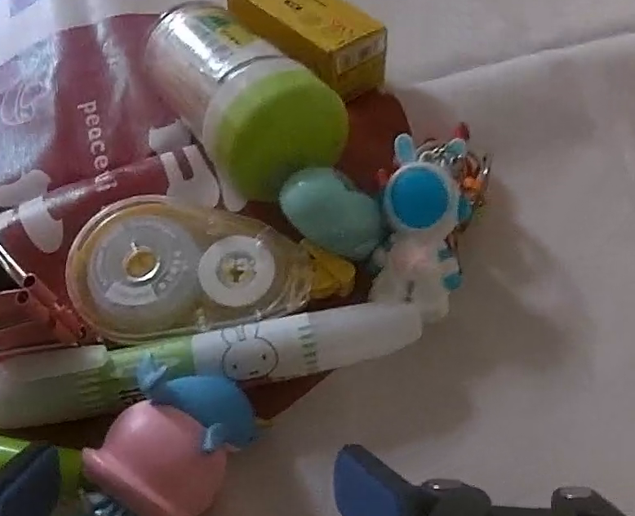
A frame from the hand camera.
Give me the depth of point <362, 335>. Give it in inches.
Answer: 6.9 in.
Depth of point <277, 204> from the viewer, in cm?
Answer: 20.3 cm.
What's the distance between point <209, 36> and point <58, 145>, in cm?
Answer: 8.3 cm.
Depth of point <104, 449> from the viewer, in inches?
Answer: 5.7 in.
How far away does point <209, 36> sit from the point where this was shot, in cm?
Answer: 20.4 cm.
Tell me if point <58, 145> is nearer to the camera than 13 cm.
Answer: No.
